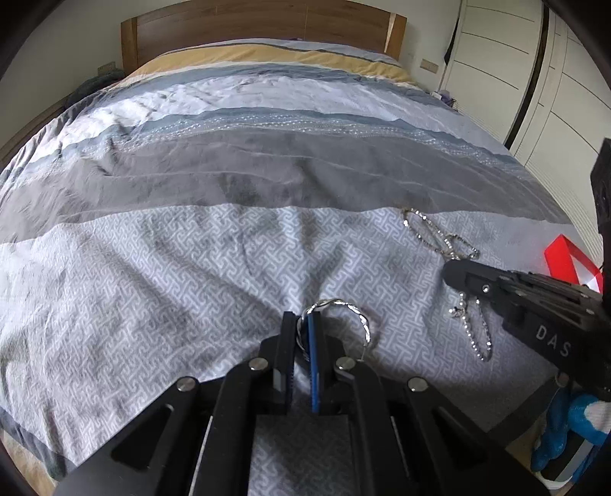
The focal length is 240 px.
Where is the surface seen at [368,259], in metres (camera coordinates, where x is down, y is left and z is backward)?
(0.001, -0.041, -0.143)

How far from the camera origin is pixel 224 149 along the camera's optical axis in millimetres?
206

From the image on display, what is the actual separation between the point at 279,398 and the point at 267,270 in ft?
0.244

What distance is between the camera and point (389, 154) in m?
0.241

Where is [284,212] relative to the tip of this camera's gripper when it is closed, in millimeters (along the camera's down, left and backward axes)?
(-65, 12, -26)

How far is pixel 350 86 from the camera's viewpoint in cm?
50.9

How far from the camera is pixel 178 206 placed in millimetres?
148

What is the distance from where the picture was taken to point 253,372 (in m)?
0.073

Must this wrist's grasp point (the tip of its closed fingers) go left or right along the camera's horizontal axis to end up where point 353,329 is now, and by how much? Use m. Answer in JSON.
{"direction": "right", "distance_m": 0.026}

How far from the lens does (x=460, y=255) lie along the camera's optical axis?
0.157 metres

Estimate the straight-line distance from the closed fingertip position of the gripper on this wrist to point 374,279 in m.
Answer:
0.049

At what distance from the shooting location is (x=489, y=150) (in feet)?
1.335

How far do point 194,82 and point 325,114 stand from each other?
0.453 m

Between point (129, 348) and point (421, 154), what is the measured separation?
350mm

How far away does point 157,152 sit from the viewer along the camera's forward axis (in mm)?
203

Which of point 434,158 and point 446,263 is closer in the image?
point 446,263

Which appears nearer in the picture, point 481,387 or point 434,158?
point 481,387

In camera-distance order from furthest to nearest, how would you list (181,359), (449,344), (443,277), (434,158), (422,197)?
(434,158)
(422,197)
(443,277)
(449,344)
(181,359)

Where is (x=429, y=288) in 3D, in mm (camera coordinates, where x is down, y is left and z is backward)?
(21, -82, -136)

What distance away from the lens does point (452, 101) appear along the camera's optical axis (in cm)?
119.4

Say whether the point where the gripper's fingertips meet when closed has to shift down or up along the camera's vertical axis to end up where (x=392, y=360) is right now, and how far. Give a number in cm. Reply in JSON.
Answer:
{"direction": "down", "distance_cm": 1.9}

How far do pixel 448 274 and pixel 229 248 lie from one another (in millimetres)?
144

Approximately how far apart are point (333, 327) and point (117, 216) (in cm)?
17.4

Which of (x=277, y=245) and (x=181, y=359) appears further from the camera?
(x=277, y=245)

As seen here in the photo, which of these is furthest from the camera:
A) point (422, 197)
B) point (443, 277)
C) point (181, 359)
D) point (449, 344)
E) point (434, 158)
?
point (434, 158)

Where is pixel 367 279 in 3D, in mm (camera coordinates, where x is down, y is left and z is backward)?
(13, -39, -135)
